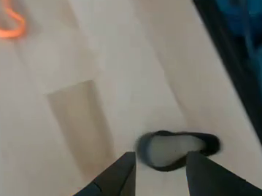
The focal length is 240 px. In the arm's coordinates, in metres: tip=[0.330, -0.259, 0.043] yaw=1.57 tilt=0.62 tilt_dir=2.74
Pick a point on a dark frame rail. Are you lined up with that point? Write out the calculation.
Dark frame rail: at (239, 84)
Spot straight below the gripper: (137, 166)
Error right in the image: about 0.083 m
Error up in the image: about 0.065 m
Image right, in the arm's axes = (cos(yaw), sin(yaw)) = (cos(1.57), sin(1.57)) = (0.001, 1.000)
Image up, in the arm's axes = (-sin(yaw), cos(yaw)) = (-1.000, 0.001)
Move = error right * image right + error up * image up = 0.083 * (0.001, 1.000) + 0.065 * (-1.000, 0.001) = (-0.065, 0.083) m
New position = tip + move = (0.330, -0.259) + (-0.065, 0.083) = (0.265, -0.176) m
Distance to move = sqrt((-0.065)^2 + 0.083^2) = 0.105 m
Lined up (within 0.02 m)? 0.105 >= 0.02, so no
